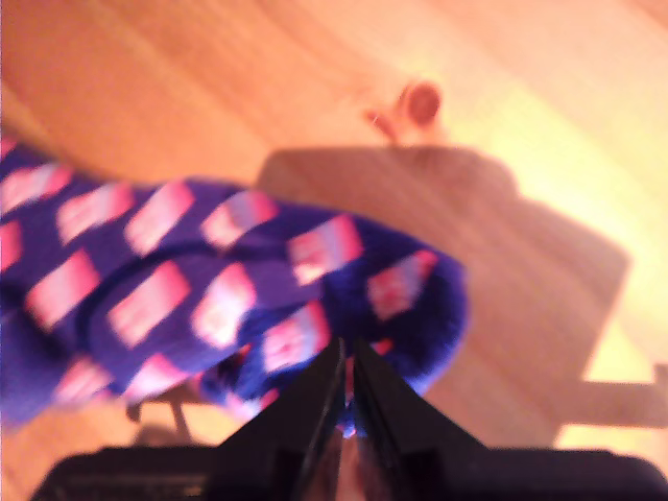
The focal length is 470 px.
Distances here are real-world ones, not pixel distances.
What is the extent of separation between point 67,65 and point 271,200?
0.390 feet

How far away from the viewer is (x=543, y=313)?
0.526 feet

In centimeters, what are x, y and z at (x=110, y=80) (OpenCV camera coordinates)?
(-9.3, -6.9, 19.4)

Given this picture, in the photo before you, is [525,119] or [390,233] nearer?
[390,233]

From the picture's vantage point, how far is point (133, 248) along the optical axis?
0.149 m

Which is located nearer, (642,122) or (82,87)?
(642,122)

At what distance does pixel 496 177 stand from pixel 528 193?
0.48 inches

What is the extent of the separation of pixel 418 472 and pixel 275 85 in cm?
15.7

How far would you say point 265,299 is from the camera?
140mm

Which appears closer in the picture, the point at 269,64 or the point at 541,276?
the point at 541,276

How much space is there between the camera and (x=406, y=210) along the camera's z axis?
0.562 ft

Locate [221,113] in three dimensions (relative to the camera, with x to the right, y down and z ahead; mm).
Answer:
(-46, -53, 186)

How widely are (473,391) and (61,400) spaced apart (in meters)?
0.132

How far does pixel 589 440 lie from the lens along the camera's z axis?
15.3cm

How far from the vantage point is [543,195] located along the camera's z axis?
6.52 inches

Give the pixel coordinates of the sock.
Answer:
(210, 282)

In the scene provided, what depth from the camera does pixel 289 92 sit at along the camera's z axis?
0.183m

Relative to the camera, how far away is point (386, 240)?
5.73 inches
